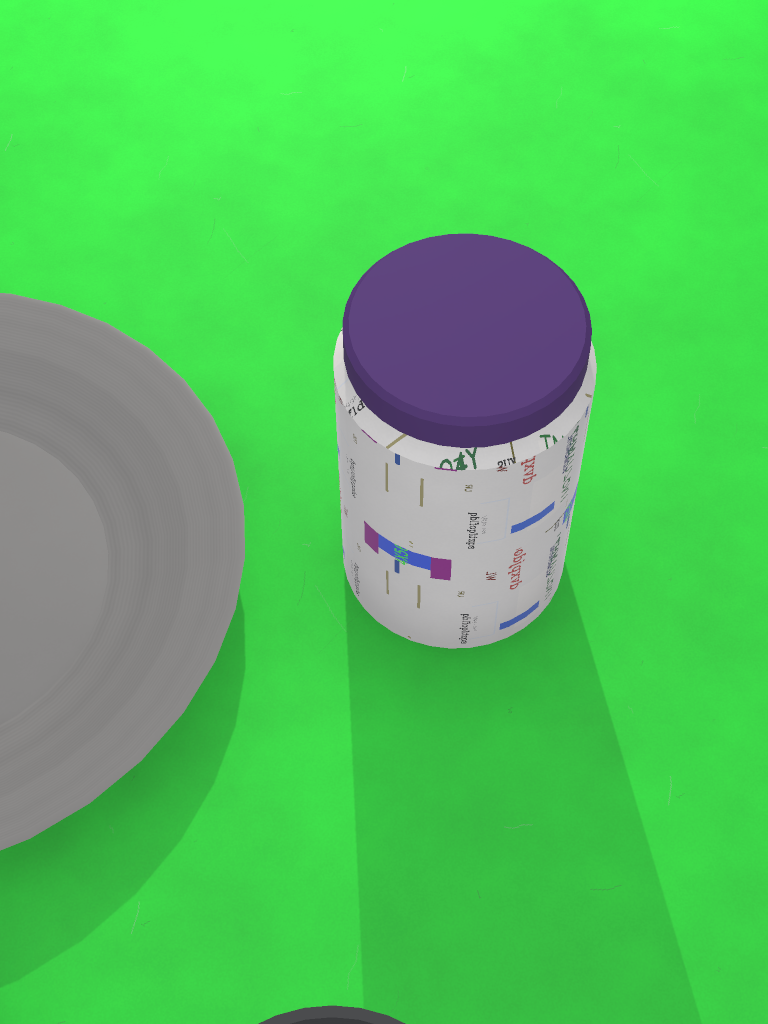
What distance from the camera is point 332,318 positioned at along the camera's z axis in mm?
671

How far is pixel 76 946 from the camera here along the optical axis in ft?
1.716

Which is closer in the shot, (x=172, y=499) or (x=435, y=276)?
(x=435, y=276)

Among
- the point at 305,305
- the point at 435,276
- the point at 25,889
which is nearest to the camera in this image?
the point at 435,276

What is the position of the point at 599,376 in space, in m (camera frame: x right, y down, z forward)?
(0.090, -0.056, 0.653)

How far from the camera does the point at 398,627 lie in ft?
1.888

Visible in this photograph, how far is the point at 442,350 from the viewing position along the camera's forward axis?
480 millimetres

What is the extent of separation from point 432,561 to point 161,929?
0.153m

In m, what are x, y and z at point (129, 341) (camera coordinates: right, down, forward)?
(-0.103, -0.069, 0.634)

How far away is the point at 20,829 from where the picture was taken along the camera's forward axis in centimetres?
52.1

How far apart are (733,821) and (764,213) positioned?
0.292 meters

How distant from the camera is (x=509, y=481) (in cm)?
48.9

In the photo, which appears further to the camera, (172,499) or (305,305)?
(305,305)

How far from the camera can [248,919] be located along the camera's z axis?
528 mm

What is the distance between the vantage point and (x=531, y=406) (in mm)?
469

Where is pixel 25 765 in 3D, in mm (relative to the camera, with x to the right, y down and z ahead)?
(-125, 88, 546)

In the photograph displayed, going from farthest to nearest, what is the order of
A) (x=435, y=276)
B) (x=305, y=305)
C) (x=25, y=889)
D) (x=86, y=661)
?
(x=305, y=305) > (x=86, y=661) > (x=25, y=889) > (x=435, y=276)

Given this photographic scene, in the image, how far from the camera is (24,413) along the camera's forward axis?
63.5 cm

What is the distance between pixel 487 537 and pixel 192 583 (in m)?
0.125

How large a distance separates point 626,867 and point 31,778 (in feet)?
0.677

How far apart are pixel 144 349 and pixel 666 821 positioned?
274 millimetres
